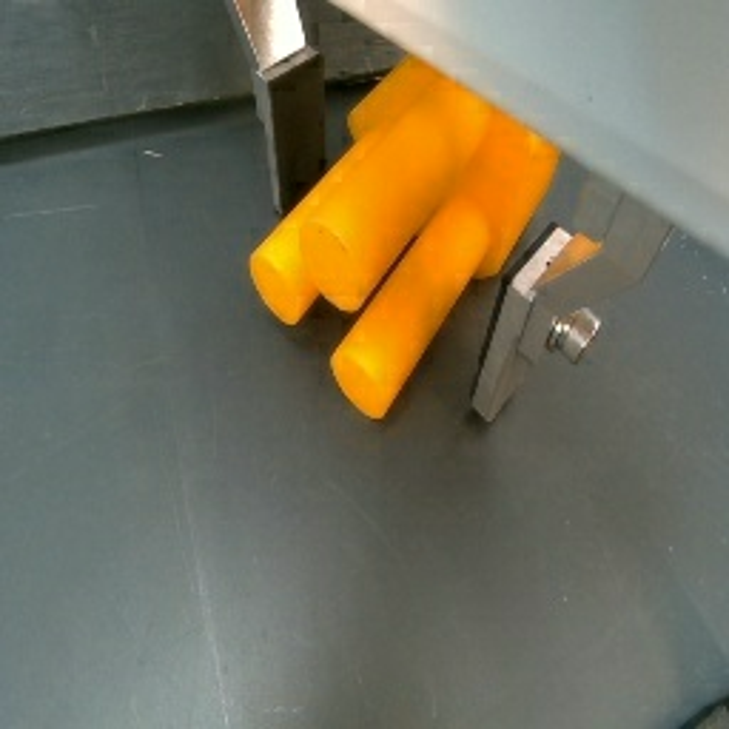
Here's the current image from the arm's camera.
1. What is the distance between the camera and point (533, 75) in centimeters? Return JSON.
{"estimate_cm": 6.6}
2. Is point (143, 129) further back in the scene than point (508, 223)? Return JSON.
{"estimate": true}
3. Between point (508, 223) and point (143, 129), what's the distance in centimeters? Return JSON.
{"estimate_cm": 14.8}
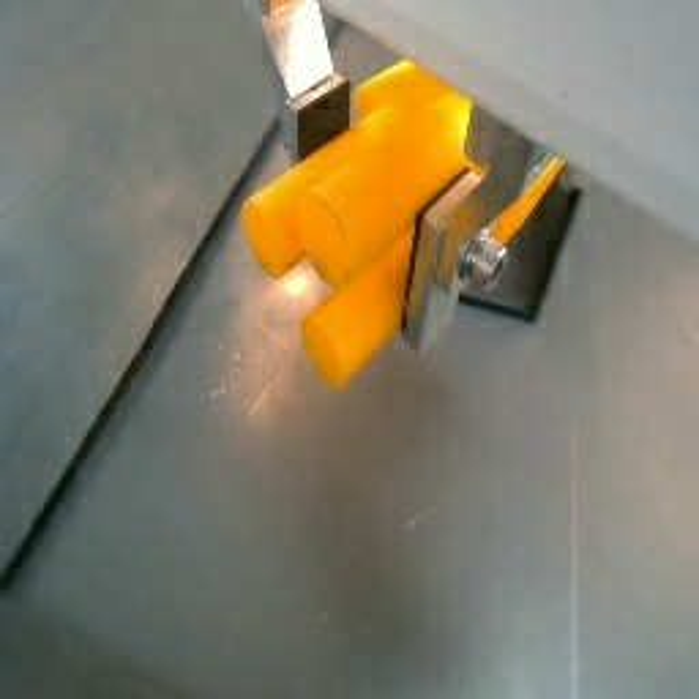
4. What is the distance between the camera and point (23, 498) in centimeters? Return JSON.
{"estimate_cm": 20.3}
5. Is point (110, 462) further back in the scene than point (585, 241)? Return JSON.
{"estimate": false}
6. Between point (585, 241) and point (58, 356), what's the distance in centimeters? Return JSON.
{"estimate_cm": 33.8}
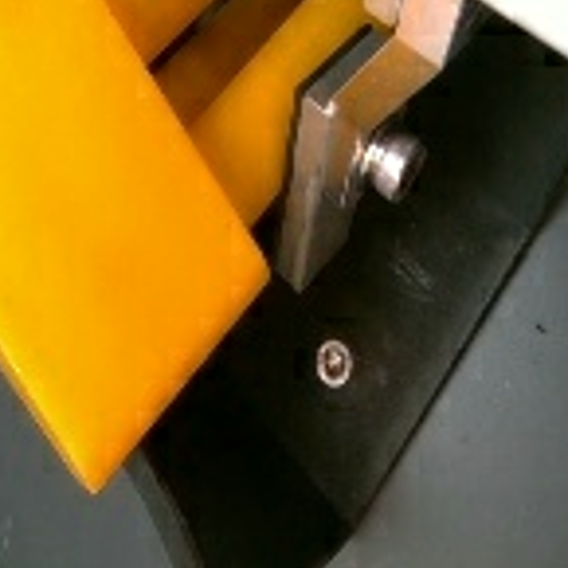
7. What is the distance between the camera and point (240, 142) in centimeters? Return JSON.
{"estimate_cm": 11.9}
8. Is point (225, 538) further back in the scene than point (554, 362)? Return JSON.
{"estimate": false}
9. Between point (256, 76) and point (240, 142), what's the distance in centimeters? Return JSON.
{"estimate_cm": 1.2}
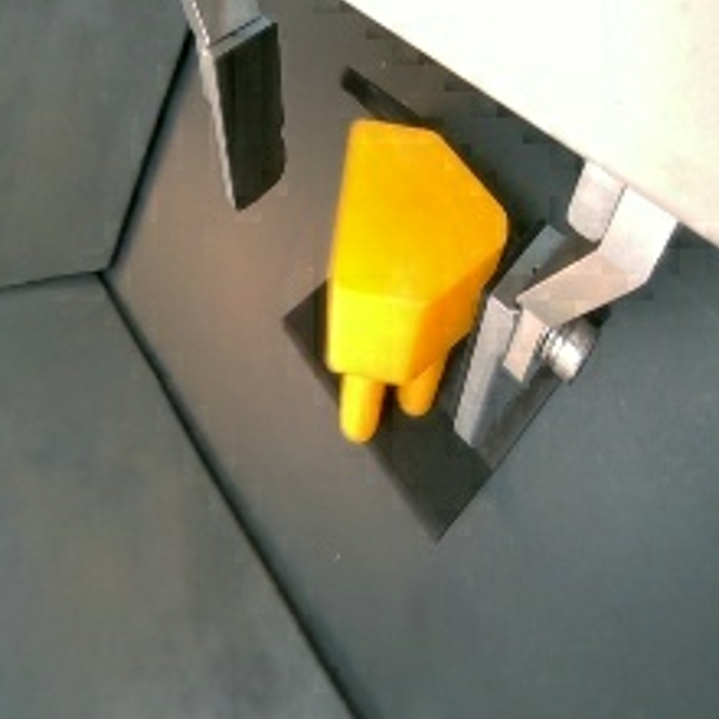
10. What is the distance between the camera and point (658, 370) in centimeters? Return JSON.
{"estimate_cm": 22.5}
11. Is point (423, 638) further back in the scene than point (714, 452)? Return JSON.
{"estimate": true}
12. Between point (658, 370) and point (83, 635), what's the distance in centimeters? Return JSON.
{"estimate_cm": 34.5}
